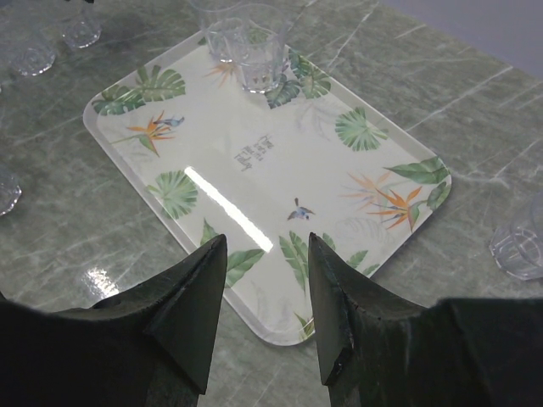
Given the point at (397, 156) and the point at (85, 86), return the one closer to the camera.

point at (397, 156)

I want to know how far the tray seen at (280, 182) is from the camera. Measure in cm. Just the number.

42.3

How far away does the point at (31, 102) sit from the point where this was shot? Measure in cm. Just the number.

51.2

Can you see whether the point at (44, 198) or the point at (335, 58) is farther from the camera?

point at (335, 58)

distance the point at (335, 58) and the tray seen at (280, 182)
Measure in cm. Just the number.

24.1

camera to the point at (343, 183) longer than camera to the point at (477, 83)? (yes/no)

no

